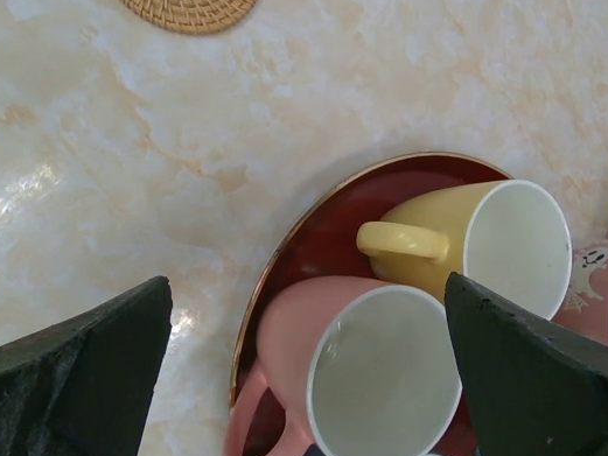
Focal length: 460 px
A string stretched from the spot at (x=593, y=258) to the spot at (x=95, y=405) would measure 10.6 inches.
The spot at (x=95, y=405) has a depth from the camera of 3.9 inches.
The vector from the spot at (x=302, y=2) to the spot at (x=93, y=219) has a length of 7.3 inches.
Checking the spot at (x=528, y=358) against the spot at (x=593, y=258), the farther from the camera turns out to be the spot at (x=593, y=258).
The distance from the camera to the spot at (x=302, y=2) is 11.5 inches.
